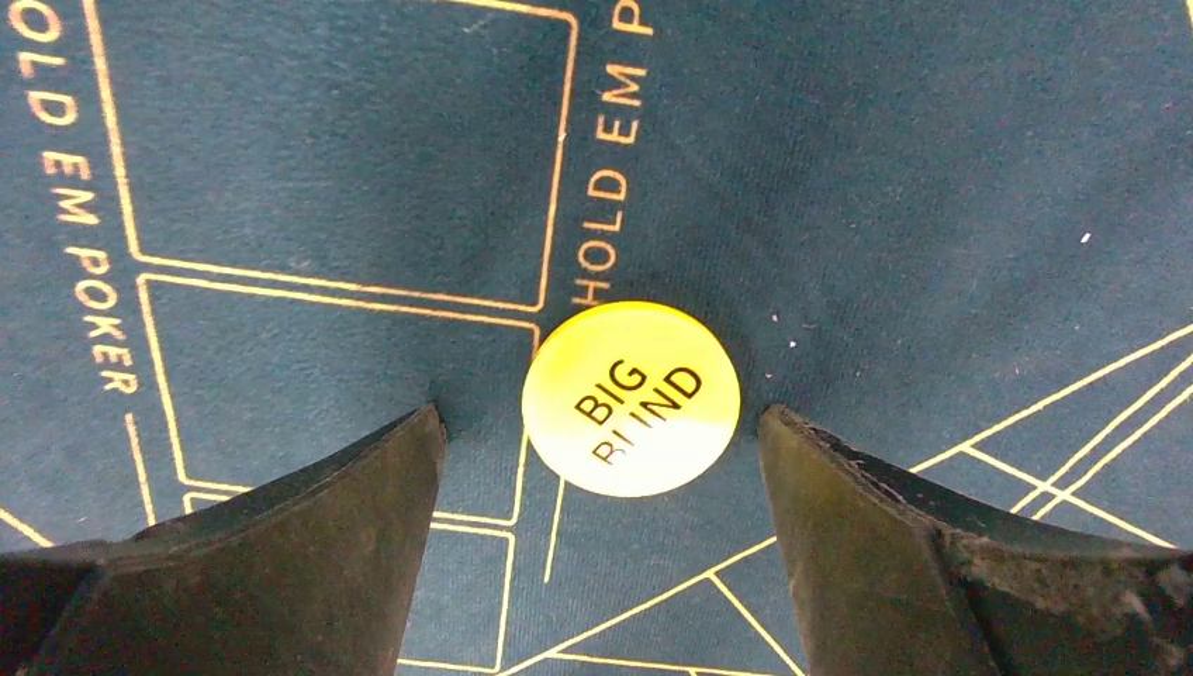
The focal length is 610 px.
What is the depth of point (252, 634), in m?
0.071
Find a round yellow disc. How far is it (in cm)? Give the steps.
Position in the image: (630, 399)
Endpoints: (522, 399), (740, 399)
Size in pixels = 740 - 522 = 218 px
Physical size ≈ 5.0 cm
Distance from the camera = focal length · physical size / size in pixels = 610 · 5.0 / 218 = 14.0 cm
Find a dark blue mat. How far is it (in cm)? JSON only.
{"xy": [844, 169], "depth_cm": 12.2}
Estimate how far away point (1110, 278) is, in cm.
13.2
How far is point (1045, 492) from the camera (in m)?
0.158
